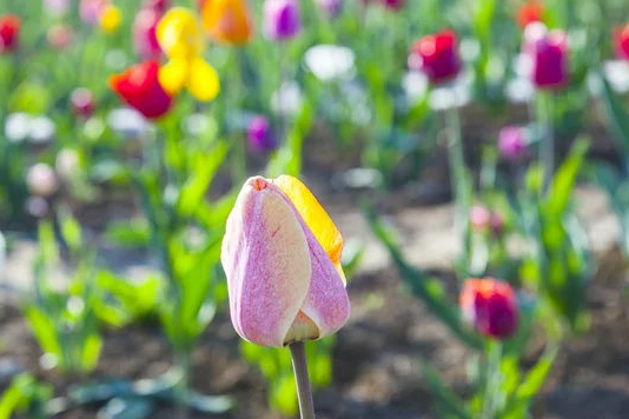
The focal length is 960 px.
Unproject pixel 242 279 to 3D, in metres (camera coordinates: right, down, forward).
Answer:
(-0.06, 0.06, 0.76)

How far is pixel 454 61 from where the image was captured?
94.8 inches

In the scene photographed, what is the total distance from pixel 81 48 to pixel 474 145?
259 cm

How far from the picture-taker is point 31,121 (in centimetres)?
446

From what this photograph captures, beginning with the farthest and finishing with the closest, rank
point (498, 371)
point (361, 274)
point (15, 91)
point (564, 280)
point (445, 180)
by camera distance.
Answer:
point (15, 91) → point (445, 180) → point (361, 274) → point (564, 280) → point (498, 371)

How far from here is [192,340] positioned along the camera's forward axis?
88.5 inches

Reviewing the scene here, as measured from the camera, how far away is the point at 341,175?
4.13m

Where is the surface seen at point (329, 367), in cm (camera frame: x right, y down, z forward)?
(4, 39, 233)

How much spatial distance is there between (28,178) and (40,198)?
0.68ft

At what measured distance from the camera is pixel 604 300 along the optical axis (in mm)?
2604

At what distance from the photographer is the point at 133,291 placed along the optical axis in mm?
2596

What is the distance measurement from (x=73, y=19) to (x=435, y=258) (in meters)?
5.78

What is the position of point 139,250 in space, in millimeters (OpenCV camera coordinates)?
(-656, 152, 3578)

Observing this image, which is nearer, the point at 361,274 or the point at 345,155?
the point at 361,274

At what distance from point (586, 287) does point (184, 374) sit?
1.06 meters

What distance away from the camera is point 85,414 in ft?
7.44

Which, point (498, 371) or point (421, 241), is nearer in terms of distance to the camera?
point (498, 371)

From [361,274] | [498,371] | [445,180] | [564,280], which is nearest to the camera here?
[498,371]

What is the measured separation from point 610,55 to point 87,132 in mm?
2672

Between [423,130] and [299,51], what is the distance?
0.69m

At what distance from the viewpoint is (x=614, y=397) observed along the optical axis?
2.13 meters

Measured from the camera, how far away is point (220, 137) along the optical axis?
378cm

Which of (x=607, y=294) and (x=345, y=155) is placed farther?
(x=345, y=155)
